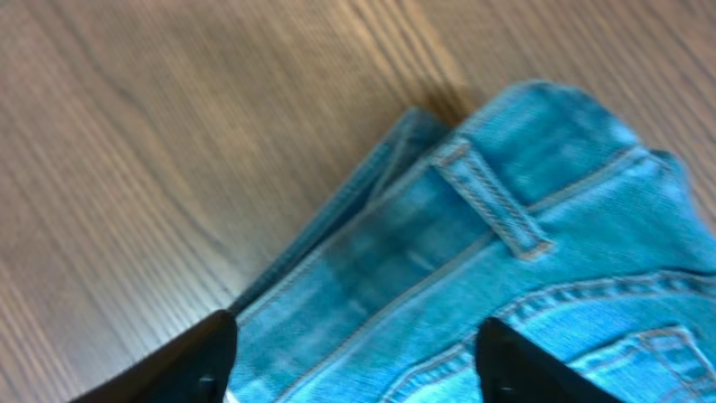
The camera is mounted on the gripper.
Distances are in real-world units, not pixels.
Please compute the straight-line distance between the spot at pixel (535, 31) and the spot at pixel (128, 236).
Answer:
About 25.8 centimetres.
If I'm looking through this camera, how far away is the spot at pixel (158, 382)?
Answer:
About 6.0 centimetres.
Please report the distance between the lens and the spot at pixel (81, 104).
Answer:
About 21.0 centimetres.
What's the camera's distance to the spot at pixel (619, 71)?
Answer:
About 19.6 centimetres.
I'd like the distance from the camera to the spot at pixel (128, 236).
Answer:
About 21.1 centimetres.
